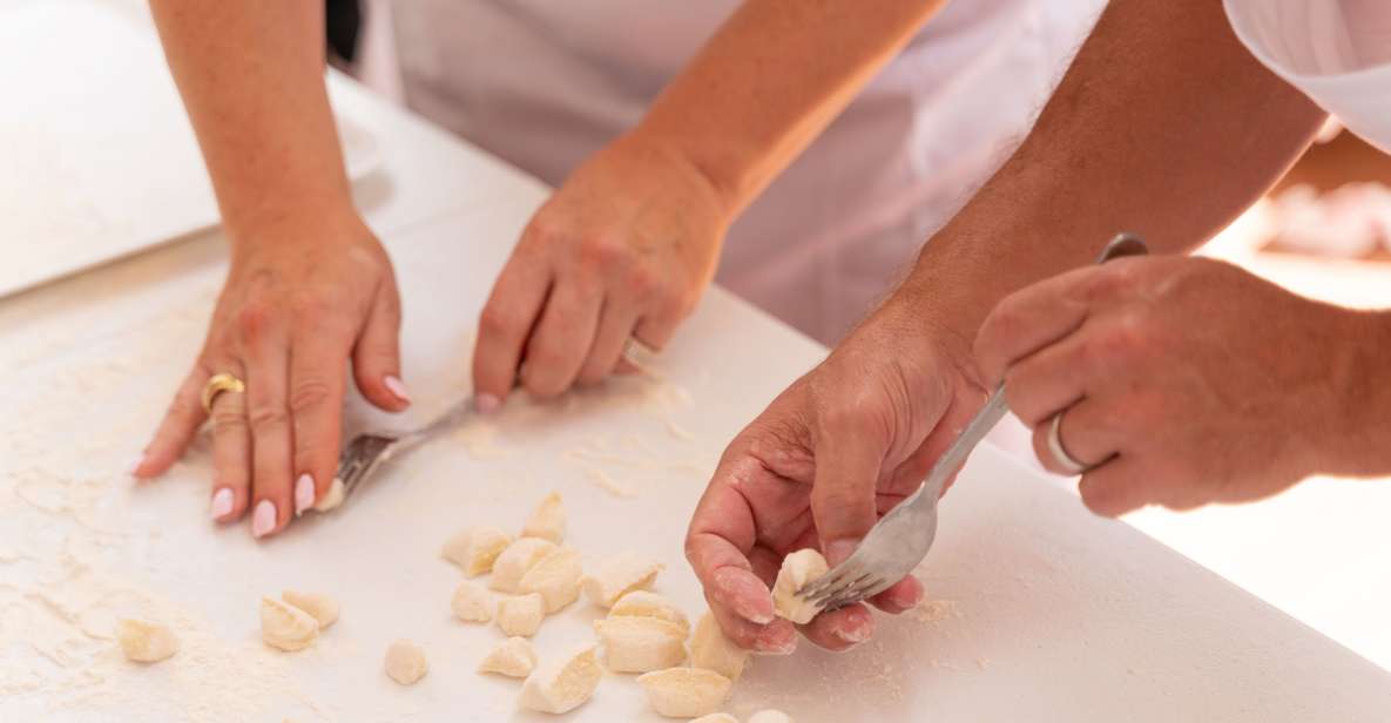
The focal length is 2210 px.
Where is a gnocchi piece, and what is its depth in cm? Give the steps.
Pixel: (640, 644)
Opposite edges: (600, 639), (684, 648)
Apparent size = √((684 − 600)² + (648 − 639)²) = 84 px
Real size ≈ 3.3 cm
Distance from the camera = focal length × real size / apparent size = 2210 × 3.3 / 84 = 86.8 cm
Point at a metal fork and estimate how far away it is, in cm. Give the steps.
Pixel: (919, 506)
Opposite edges: (831, 609), (1136, 236)
Apparent size = √((1136 − 831)² + (609 − 236)²) = 482 px
Real size ≈ 18.2 cm
Distance from the camera = focal length × real size / apparent size = 2210 × 18.2 / 482 = 83.4 cm
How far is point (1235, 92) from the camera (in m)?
0.921
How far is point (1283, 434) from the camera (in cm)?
75.6
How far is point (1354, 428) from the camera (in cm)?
75.4
